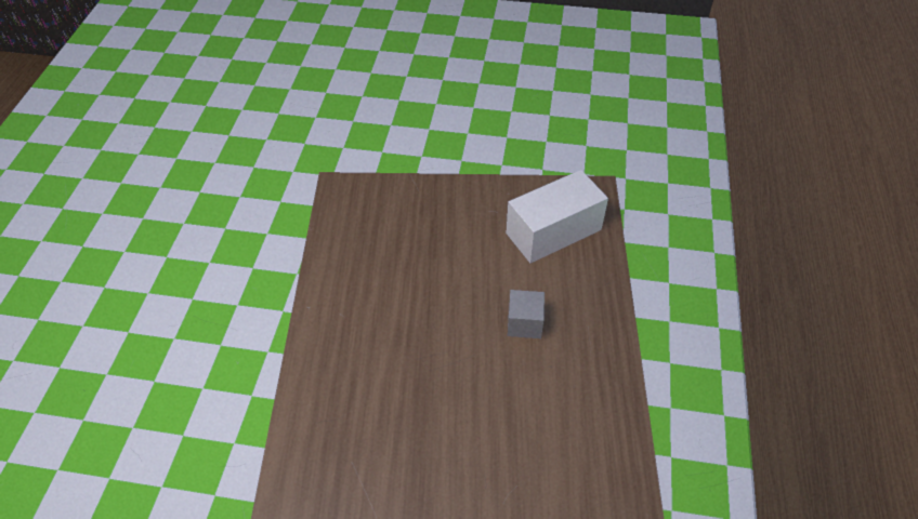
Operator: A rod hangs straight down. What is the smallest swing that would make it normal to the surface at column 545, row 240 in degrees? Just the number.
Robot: 90
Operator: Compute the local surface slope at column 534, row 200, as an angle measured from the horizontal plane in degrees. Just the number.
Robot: 0
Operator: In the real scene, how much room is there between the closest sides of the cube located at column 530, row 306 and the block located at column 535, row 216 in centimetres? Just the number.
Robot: 4.5
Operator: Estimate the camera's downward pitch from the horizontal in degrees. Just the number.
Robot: 52
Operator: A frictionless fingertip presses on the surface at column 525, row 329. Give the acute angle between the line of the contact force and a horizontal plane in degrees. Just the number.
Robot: 0
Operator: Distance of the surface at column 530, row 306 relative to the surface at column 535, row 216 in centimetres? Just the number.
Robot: 7.6
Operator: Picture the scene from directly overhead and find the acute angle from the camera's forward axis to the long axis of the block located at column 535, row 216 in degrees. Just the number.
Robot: 61
